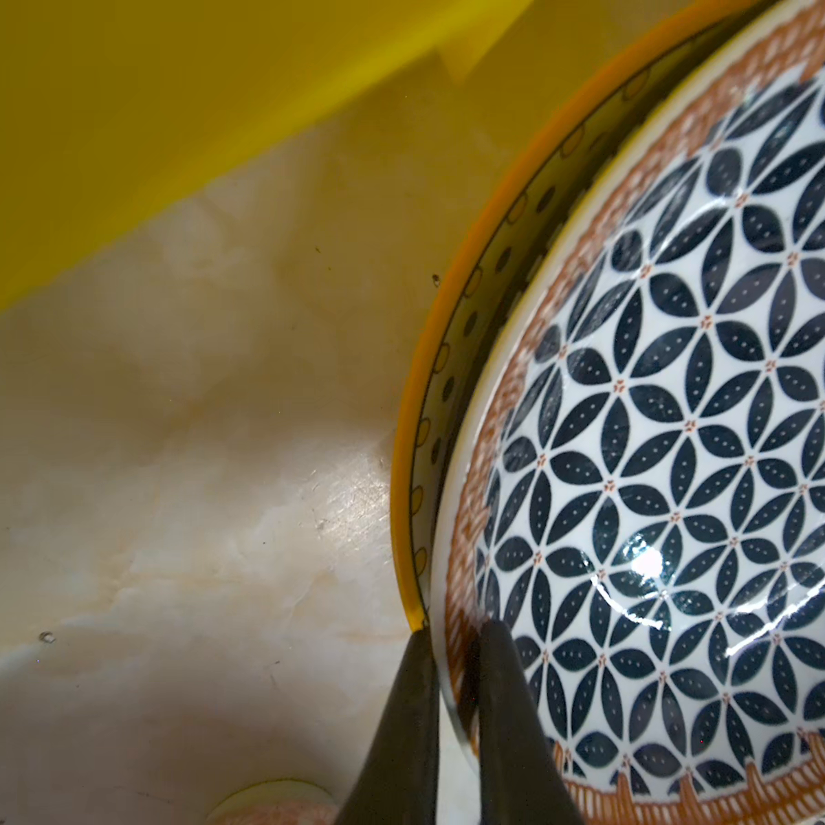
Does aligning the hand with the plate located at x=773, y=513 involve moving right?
Yes
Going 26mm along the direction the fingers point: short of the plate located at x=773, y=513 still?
Yes
